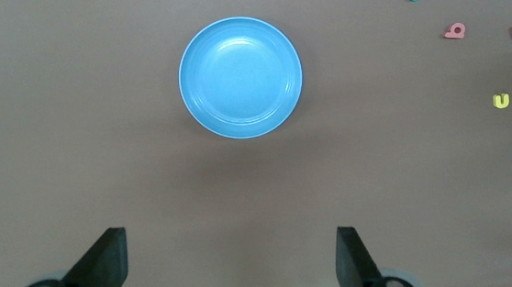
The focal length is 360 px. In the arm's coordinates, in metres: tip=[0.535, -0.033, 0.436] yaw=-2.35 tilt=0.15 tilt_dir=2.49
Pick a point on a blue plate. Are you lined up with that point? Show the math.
Blue plate: pixel (240, 78)
Going straight down, the gripper lands at: (243, 77)
Gap right in the image ≈ -0.004 m
Gap up in the image ≈ -0.001 m
Image right, in the arm's axes = (cos(yaw), sin(yaw)) = (cos(-2.35), sin(-2.35)) = (-0.703, -0.711)
Image up, in the arm's axes = (-sin(yaw), cos(yaw)) = (0.711, -0.703)
Move = gap right × image right + gap up × image up = -0.004 × (-0.703, -0.711) + (-0.001) × (0.711, -0.703) = (0.002, 0.004) m
Goal = tip + move = (0.535, -0.033) + (0.002, 0.004) = (0.537, -0.029) m
Length of the move = √(0.002² + 0.004²) = 0.004 m
Lined up (within 0.02 m)? 0.004 < 0.02, so yes
